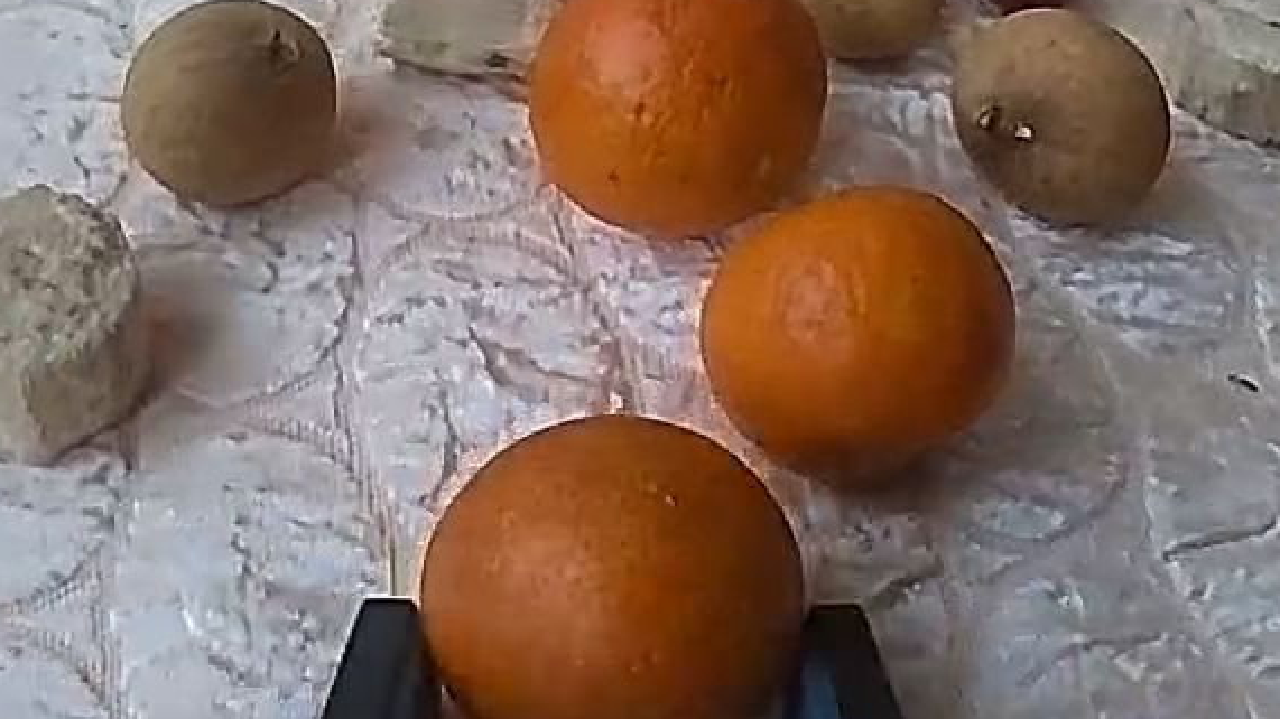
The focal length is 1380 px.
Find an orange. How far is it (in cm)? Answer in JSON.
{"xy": [615, 592], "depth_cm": 10.6}
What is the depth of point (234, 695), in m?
0.13
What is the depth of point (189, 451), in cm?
14.2
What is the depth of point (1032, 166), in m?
0.16
